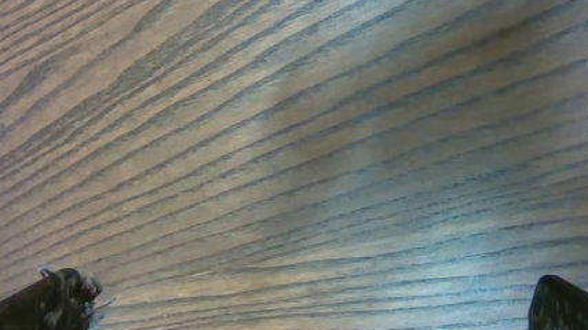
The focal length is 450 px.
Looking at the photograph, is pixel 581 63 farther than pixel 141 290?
No

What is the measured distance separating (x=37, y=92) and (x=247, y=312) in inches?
5.67

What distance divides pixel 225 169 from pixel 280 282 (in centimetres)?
5.7

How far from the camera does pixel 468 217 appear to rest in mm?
166

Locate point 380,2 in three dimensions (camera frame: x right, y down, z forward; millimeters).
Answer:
(30, -56, 150)

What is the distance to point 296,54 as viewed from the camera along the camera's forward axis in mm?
166

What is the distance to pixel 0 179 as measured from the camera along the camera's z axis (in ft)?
0.80

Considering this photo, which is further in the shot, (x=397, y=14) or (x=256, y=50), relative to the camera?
(x=256, y=50)

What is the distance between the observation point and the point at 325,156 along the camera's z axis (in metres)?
0.18

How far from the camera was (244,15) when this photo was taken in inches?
6.60

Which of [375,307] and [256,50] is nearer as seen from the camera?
[256,50]

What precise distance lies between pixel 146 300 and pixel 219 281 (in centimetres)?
4.8

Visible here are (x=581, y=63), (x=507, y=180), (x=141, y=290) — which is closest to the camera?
(x=581, y=63)

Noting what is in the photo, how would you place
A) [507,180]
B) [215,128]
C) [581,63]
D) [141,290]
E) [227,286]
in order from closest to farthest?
1. [581,63]
2. [507,180]
3. [215,128]
4. [227,286]
5. [141,290]

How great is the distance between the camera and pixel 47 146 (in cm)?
22.4

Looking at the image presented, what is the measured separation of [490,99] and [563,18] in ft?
0.11

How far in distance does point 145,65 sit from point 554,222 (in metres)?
0.17

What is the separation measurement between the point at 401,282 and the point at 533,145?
2.99 inches

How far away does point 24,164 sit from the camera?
23.3cm

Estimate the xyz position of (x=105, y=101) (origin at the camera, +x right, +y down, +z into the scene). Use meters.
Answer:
(-0.085, -0.029, 0.203)

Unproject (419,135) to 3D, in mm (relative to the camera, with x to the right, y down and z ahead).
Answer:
(46, -11, 162)

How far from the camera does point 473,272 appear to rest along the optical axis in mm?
173

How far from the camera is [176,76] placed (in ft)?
0.61
